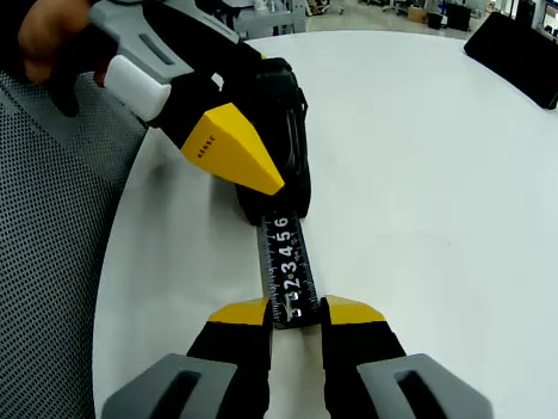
I'd like to know the width of the tape measure.
Answer:
around 0.9 inches
